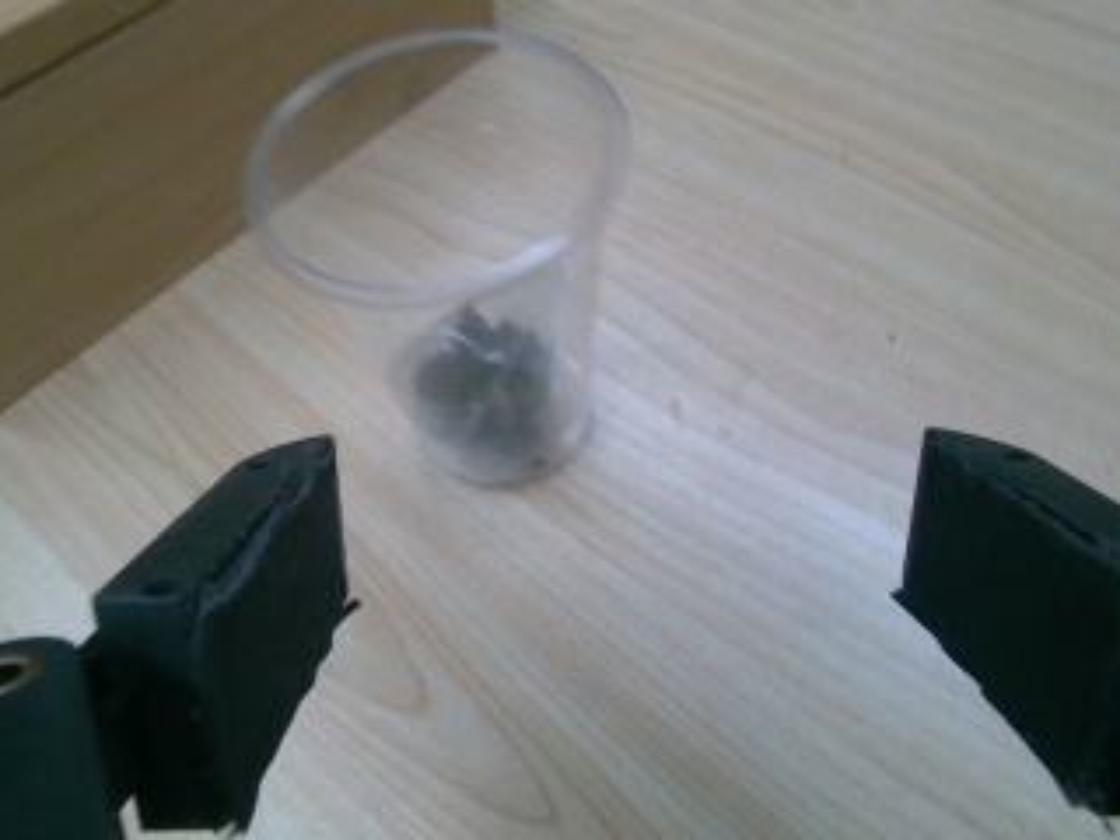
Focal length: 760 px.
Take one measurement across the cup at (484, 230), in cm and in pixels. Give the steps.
True size ≈ 6.2 cm
Edges: (363, 330), (625, 115)
Size in the image = √((625 - 363)² + (330 - 115)²) = 339 px
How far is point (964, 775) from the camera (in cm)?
16.5
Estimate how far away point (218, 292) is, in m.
0.25
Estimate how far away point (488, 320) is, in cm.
13.6
